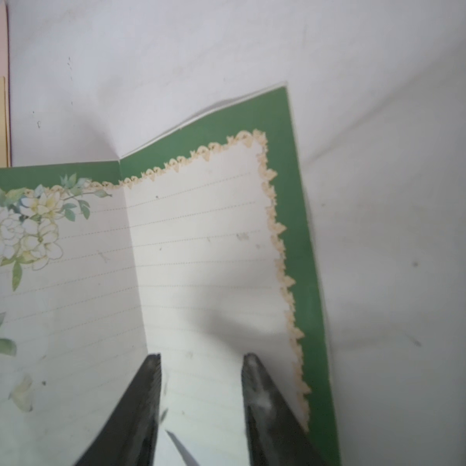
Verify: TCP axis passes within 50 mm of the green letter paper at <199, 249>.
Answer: Yes
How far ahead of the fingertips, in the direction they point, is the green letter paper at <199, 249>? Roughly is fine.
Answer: About 28 mm
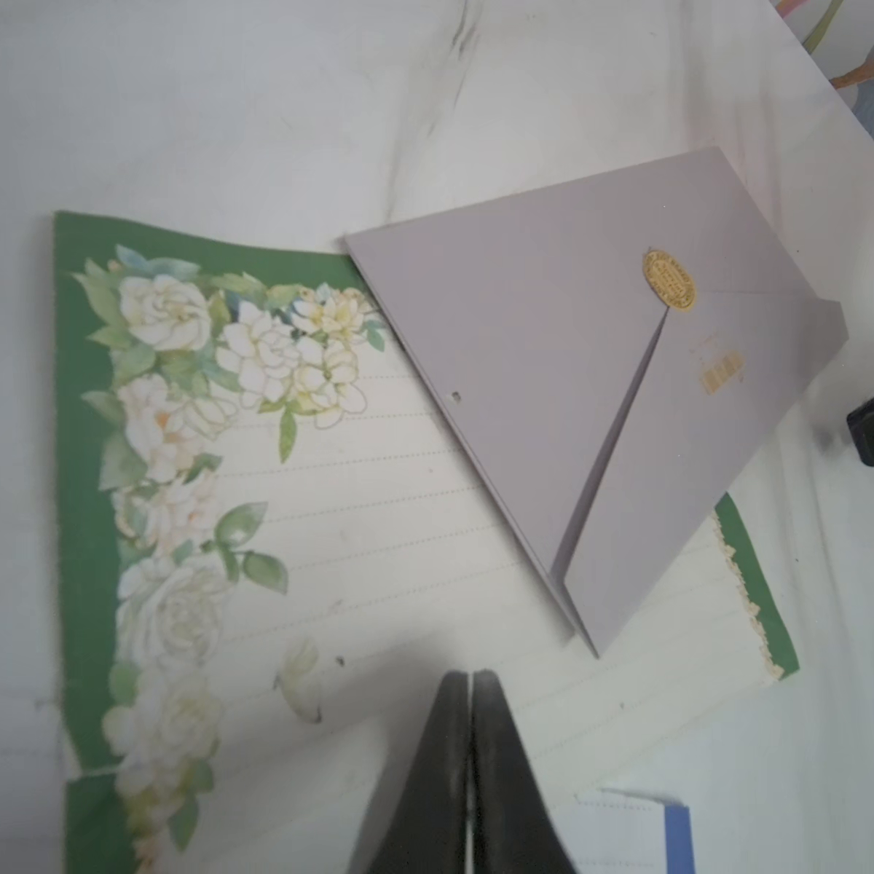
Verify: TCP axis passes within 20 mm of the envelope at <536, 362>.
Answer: No
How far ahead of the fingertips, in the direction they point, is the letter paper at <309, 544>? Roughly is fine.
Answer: About 14 mm
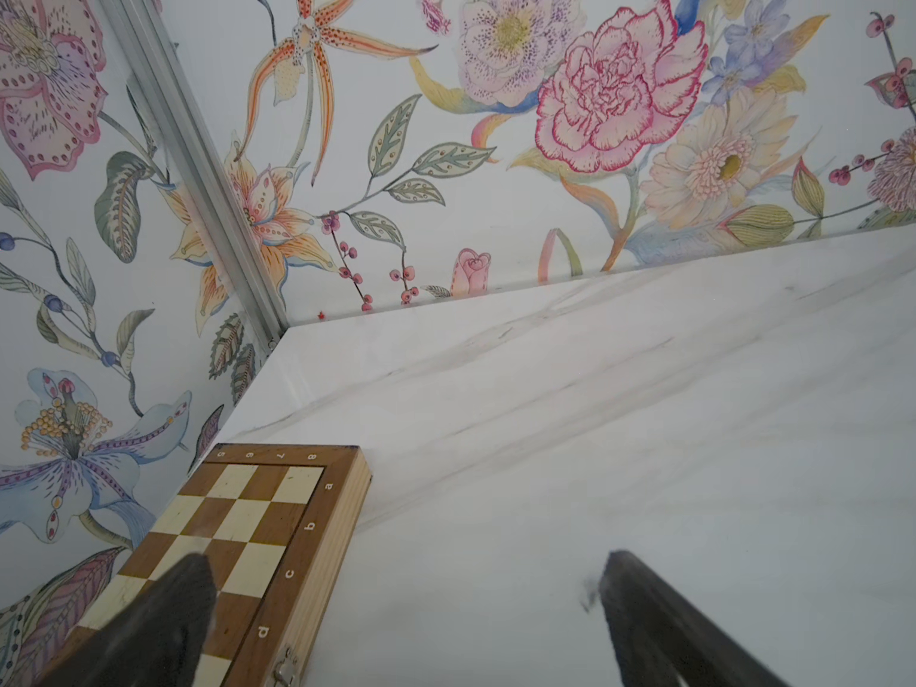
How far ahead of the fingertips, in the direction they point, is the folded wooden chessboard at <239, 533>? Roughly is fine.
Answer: About 106 mm
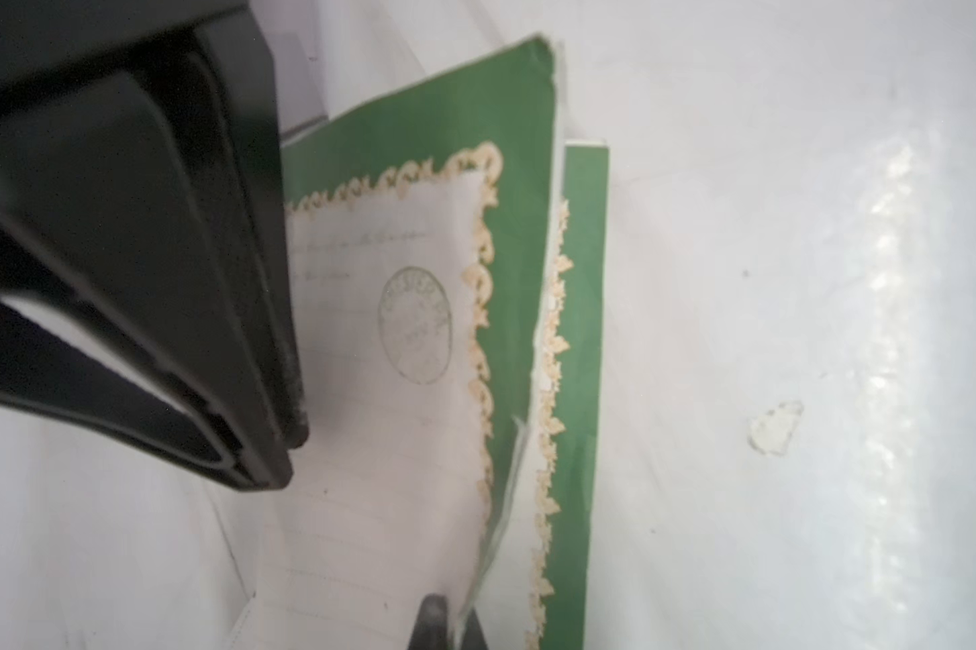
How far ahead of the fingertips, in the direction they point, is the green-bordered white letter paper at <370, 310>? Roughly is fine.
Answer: About 33 mm
